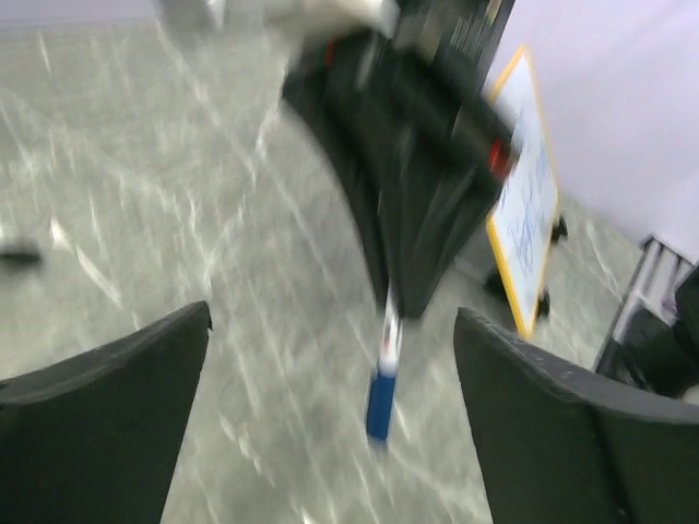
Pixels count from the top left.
depth of the spot at pixel x=311, y=409
In m, please. -> 0.324m
quick q: the spot at pixel x=32, y=386 farther from cam than the spot at pixel x=269, y=152? -> No
With the spot at pixel x=442, y=259 as zero, what's the depth of the spot at pixel x=522, y=302? In m, please. -> 0.188m
Distance of the spot at pixel x=519, y=117 from the lens? In m, please. -> 0.462m
What's the distance from my viewpoint to the spot at pixel x=241, y=64? In m, please. -> 0.603m
How far is the spot at pixel x=241, y=64 away from the spot at pixel x=522, y=302? In m, please. -> 0.492m
